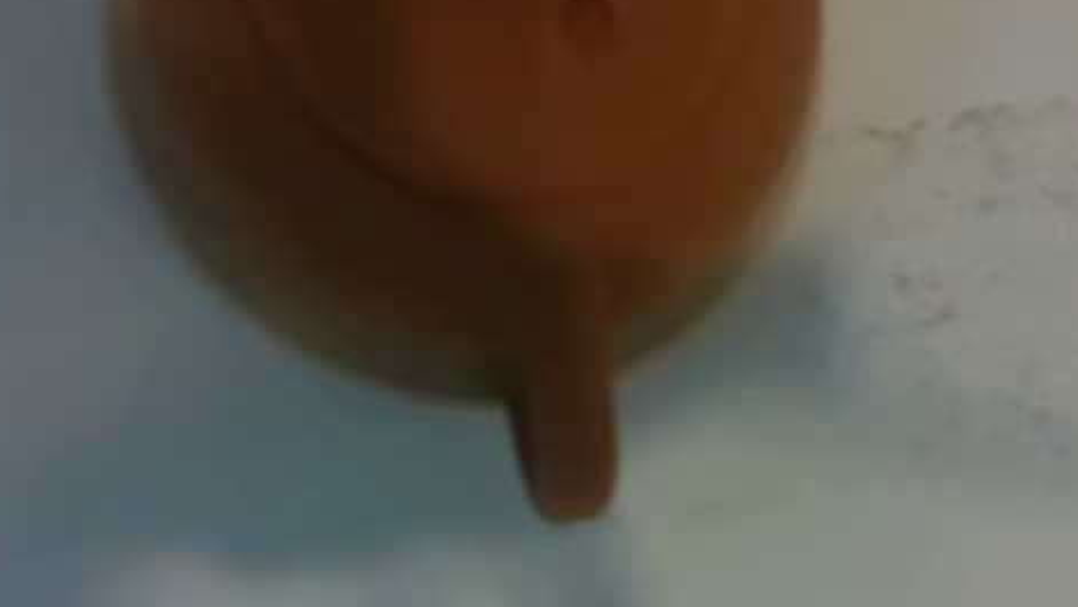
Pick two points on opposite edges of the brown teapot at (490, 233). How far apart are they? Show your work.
Real size ≈ 8.5 cm
Edges: (184, 233), (747, 233)
Apparent size = 747 − 184 = 563 px
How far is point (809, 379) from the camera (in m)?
0.23
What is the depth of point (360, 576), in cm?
22.6
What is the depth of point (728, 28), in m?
0.16
